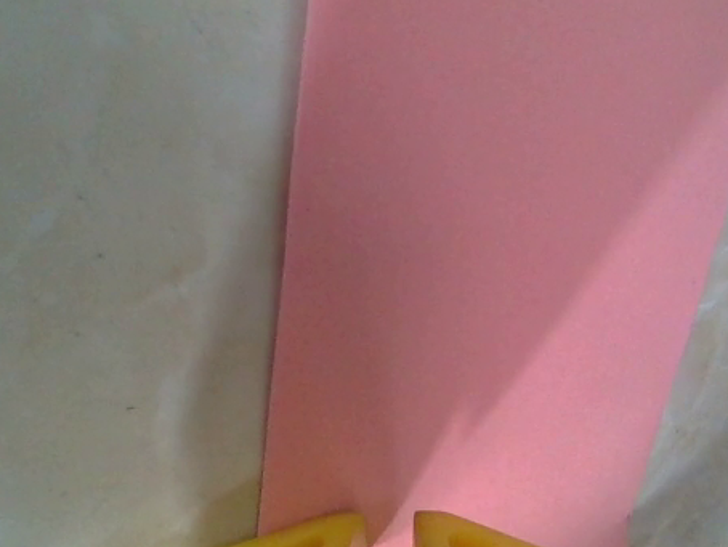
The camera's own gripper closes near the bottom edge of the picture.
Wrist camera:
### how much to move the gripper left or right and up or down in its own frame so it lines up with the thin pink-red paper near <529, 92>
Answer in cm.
right 1.9 cm, then up 6.1 cm

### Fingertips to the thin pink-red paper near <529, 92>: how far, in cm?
6.7 cm

